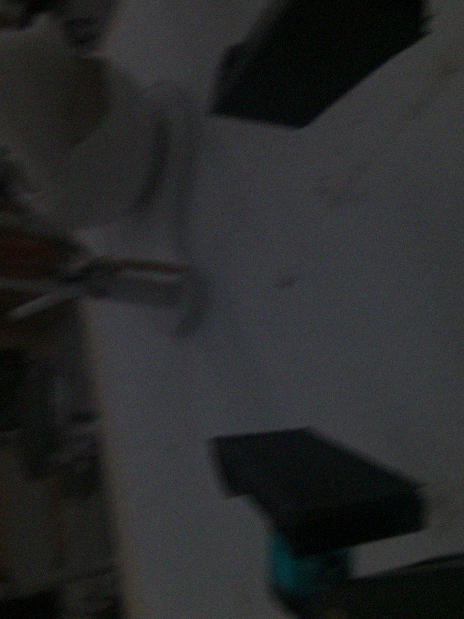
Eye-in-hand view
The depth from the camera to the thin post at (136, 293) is 28.7 cm.
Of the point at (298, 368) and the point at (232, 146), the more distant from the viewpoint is the point at (232, 146).
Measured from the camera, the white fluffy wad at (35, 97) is 27.8 cm away.
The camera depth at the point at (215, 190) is 30.2 cm.
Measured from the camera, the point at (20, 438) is 114.3 cm away.
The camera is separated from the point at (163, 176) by 34.0 cm.
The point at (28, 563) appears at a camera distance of 151.2 cm.
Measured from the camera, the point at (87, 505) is 203.3 cm away.
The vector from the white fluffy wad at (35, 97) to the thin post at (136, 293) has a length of 14.5 cm.
